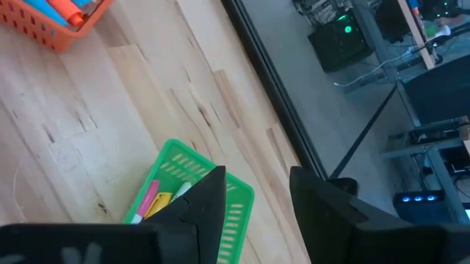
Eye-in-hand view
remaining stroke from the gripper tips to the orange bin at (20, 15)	4 inches.
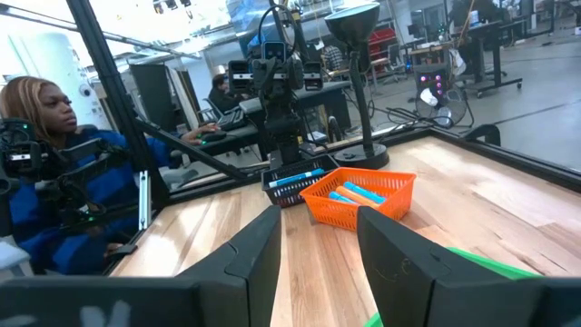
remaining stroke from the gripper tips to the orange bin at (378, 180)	14 inches.
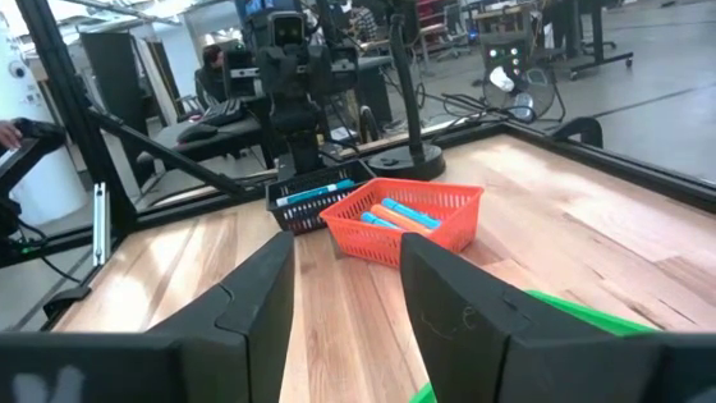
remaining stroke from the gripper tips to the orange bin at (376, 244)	11 inches.
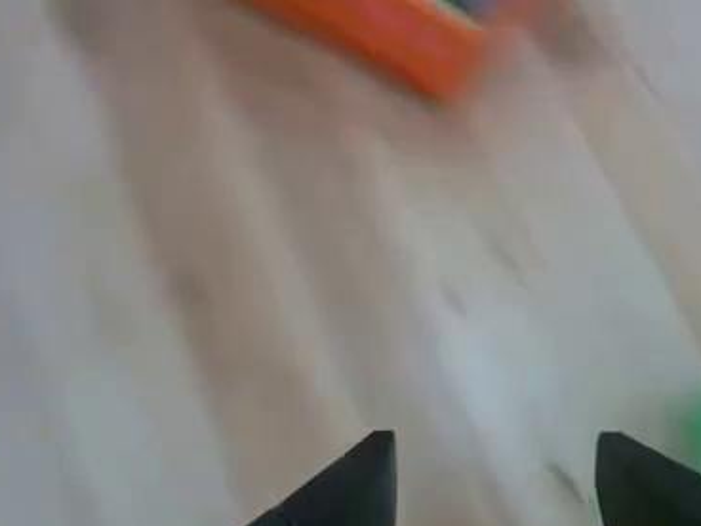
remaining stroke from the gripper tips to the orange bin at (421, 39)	5 inches.
